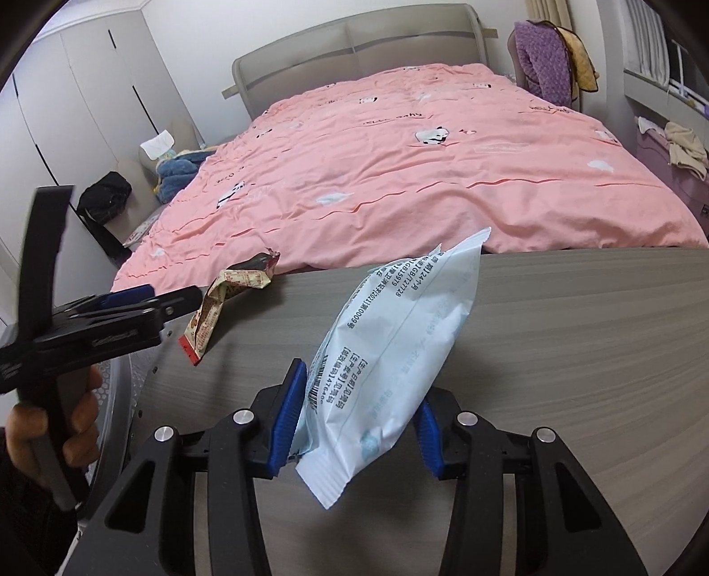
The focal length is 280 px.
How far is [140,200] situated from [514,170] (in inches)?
71.88

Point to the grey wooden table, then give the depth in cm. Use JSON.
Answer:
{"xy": [557, 355], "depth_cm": 12.5}

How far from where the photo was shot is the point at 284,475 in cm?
12.6

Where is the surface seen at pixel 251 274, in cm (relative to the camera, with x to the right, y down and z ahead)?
(-8.2, -1.1, 20.9)

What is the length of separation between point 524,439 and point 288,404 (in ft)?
0.26

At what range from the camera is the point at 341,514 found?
10.5 centimetres

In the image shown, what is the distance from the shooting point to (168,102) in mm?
1602

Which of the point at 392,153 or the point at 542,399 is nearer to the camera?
the point at 542,399

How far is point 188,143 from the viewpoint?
5.003 ft

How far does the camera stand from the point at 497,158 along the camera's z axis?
434 mm

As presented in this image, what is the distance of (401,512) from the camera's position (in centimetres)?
10.0

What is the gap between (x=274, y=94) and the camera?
1.65 m

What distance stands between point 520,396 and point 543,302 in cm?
6.7

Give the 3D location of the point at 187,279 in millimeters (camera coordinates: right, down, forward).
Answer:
(-354, -21, 505)

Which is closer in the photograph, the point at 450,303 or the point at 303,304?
the point at 450,303

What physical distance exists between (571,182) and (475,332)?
42.1cm

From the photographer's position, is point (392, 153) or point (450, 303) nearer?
point (450, 303)

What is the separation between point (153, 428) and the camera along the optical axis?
0.544ft
